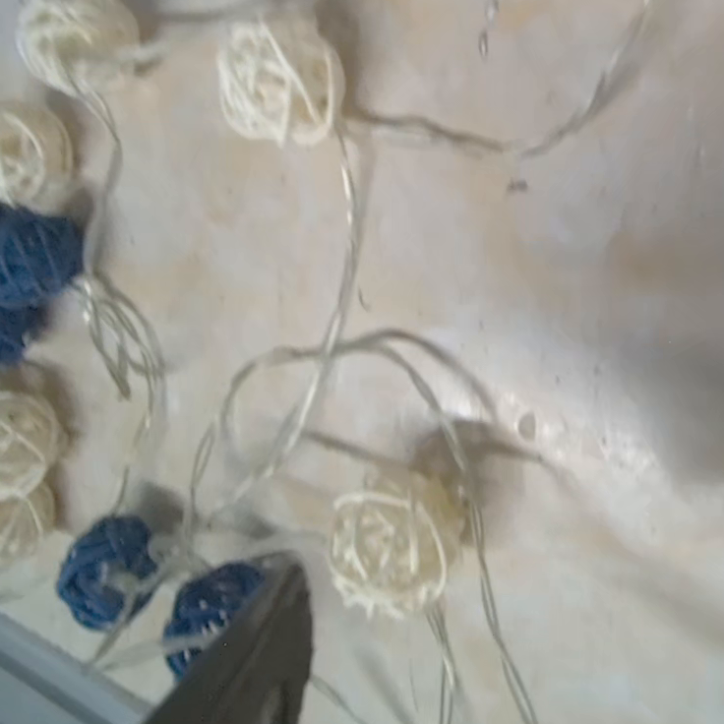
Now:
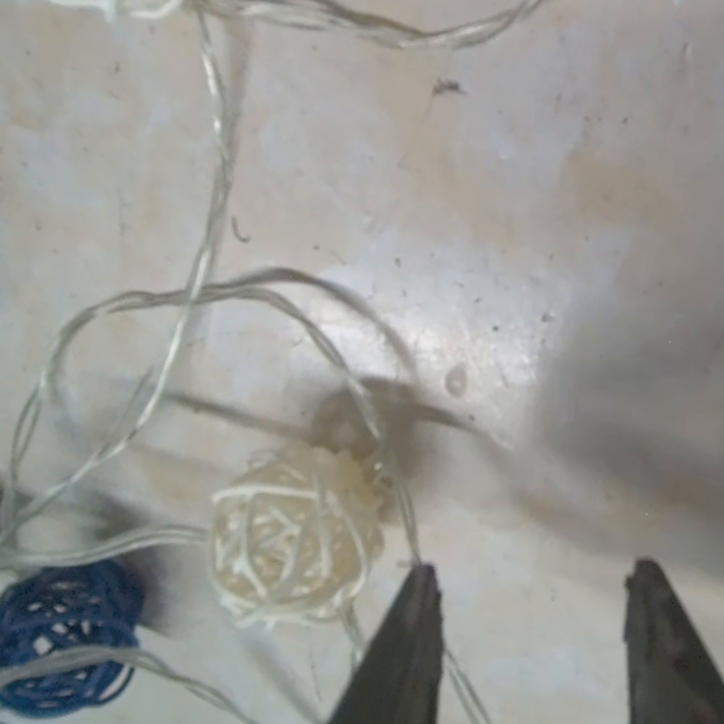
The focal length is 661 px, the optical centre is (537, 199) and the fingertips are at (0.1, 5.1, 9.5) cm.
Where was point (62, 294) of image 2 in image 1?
[234, 350]
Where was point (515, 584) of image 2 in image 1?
[576, 607]
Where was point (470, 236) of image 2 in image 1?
[536, 304]
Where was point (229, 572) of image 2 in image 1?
[341, 559]
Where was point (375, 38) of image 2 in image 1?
[464, 151]
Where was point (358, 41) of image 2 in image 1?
[452, 154]
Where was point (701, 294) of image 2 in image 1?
[722, 350]
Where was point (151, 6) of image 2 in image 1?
[309, 134]
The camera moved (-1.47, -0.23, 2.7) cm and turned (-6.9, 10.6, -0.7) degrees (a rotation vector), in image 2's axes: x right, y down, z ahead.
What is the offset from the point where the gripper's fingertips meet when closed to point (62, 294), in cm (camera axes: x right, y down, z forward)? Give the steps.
Same point in image 1: (234, 350)
Lens distortion: small, but non-square pixels can throw off triangulation
Depth by eye: about 14.2 cm
Right of the camera = (x - centre x) * depth / focal length = (62 - 537) * 14.2 / 661 = -10.2 cm
Down from the camera = (y - centre y) * depth / focal length = (294 - 199) * 14.2 / 661 = 2.0 cm
Offset = (right, down, depth) - fingertips = (-10.2, 2.0, 14.2) - (0.1, 5.1, 9.5) = (-10.3, -3.1, 4.7) cm
Is that point where the fingertips would close? no
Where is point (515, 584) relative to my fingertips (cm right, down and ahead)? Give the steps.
Same point in image 1: (576, 607)
Lens distortion: small
Corrected for the turn = (576, 607) rotated by (6.9, -10.6, 0.7) degrees = (450, 506)
Disparity in y = 506 - 584 = -78 px
Pixels from centre = 506 - 199 = 307 px
Depth = (focal length * move down - pixels from centre * move ahead) / disparity = (661 * (-0.23) - 307 * 2.7) / (-78) = (-152.03 - 828.9) / (-78) = -980.93 / (-78) = 12.6 cm
Right of the camera: about -0.4 cm
Down from the camera: about 6.8 cm
Offset = (right, down, depth) - fingertips = (-0.4, 6.8, 12.6) - (0.1, 5.1, 9.5) = (-0.5, 1.7, 3.1) cm
Is that point where the fingertips would close? no
